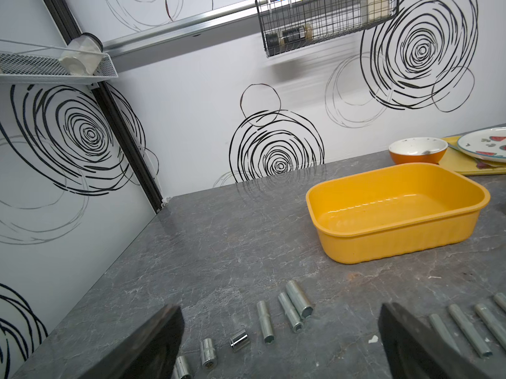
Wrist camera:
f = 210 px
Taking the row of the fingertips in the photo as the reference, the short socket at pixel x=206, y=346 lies below it.
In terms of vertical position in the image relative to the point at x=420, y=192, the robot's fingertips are further down.
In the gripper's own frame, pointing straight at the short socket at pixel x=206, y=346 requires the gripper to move down.
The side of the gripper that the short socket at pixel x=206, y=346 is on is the left.
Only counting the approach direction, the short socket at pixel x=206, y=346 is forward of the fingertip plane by 0.082 metres.
